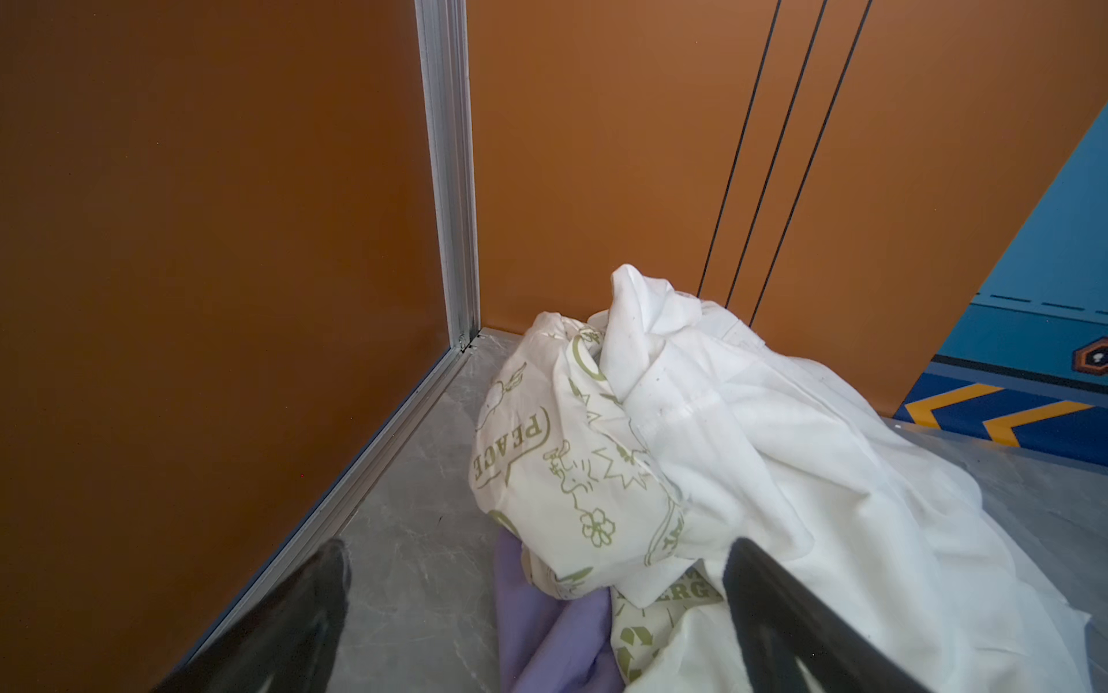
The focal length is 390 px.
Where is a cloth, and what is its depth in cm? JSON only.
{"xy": [556, 653], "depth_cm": 23.7}
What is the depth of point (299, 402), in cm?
36.3
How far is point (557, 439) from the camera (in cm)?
18.0
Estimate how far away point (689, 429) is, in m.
0.249
